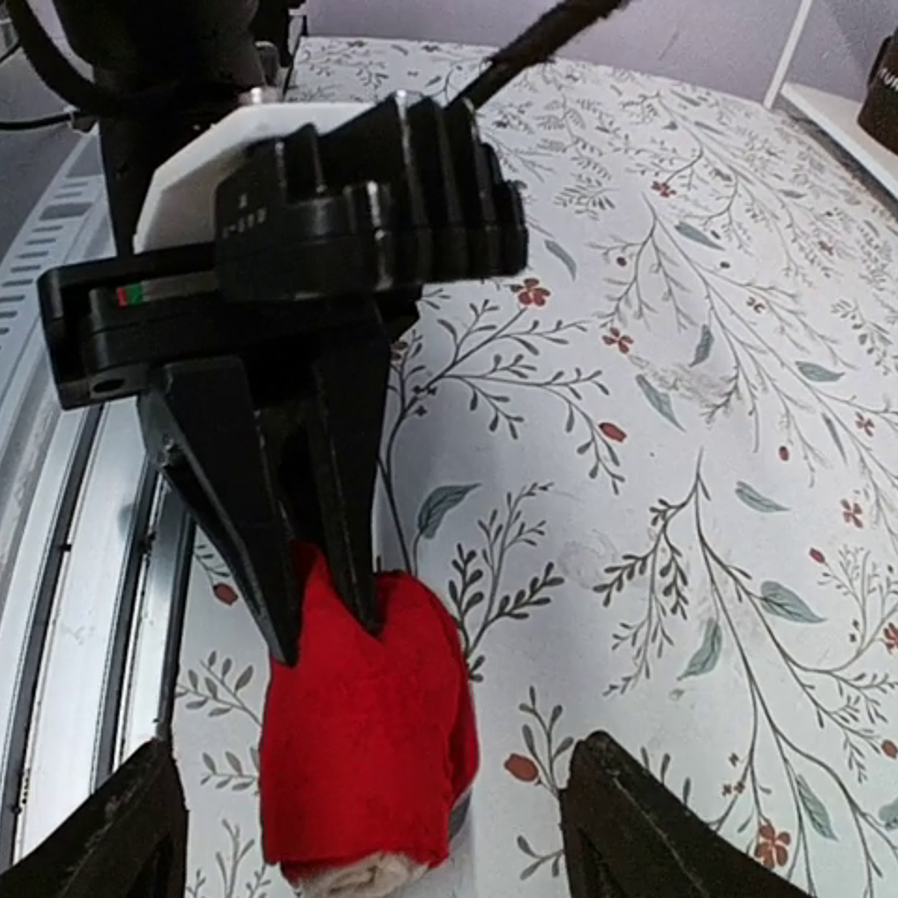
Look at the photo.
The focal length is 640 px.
how far to the red knit near (371, 728) from the fingertips
(in cm) Reply in plain English.

I estimate 3.8 centimeters.

